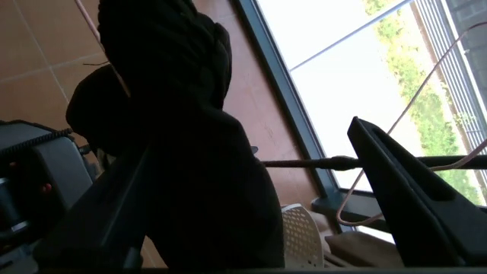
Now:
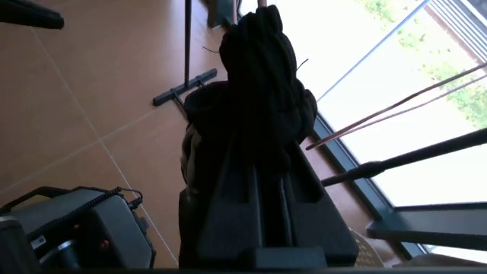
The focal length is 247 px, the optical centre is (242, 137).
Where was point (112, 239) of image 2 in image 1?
[55, 183]
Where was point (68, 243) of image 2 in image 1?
[2, 180]
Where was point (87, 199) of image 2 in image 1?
[29, 136]
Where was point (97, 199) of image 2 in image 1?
[41, 139]
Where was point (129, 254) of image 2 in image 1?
[73, 203]
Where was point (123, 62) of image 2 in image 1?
out of view
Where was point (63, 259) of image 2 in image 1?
out of view
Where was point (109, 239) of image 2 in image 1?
[52, 182]
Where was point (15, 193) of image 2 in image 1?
out of view
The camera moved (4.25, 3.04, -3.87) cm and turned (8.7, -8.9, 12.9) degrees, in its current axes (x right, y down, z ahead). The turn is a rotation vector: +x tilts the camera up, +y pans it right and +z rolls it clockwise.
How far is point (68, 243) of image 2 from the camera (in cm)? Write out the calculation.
Match in image 1: (2, 180)
Lens distortion: too large to triangulate
Depth ≈ 86.1 cm
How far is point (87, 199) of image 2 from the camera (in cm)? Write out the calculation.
Match in image 1: (29, 136)
Lens distortion: small
Corrected for the turn = (29, 136) rotated by (-8.7, 8.9, -12.9) degrees = (93, 211)
Shift in y = 211 − 199 = 12 px
Pixels from centre = 211 − 137 = 74 px
Depth = (focal length × move down − pixels from centre × move ahead) ÷ shift = (247 × 3.04 − 74 × (-3.87)) ÷ 12 = (750.88 − (-286.38)) ÷ 12 = 1037.26 ÷ 12 = 86.4 cm
